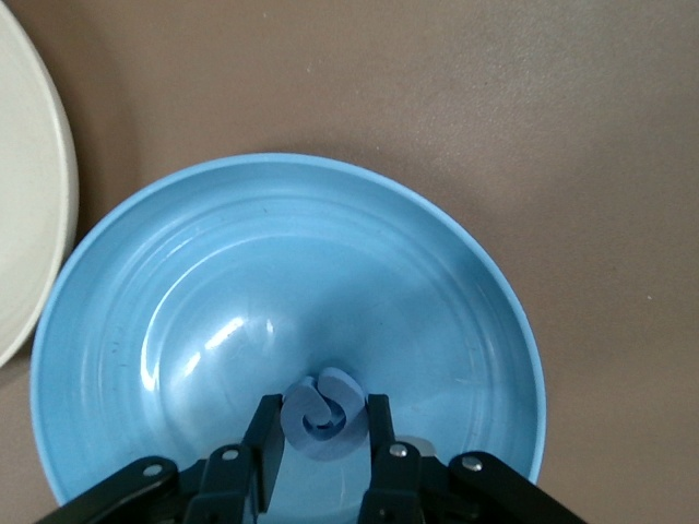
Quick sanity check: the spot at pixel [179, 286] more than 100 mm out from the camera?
yes
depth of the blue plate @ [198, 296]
about 181 mm
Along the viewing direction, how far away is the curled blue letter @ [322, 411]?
about 139 mm
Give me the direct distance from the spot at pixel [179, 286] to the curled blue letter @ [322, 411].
about 85 mm
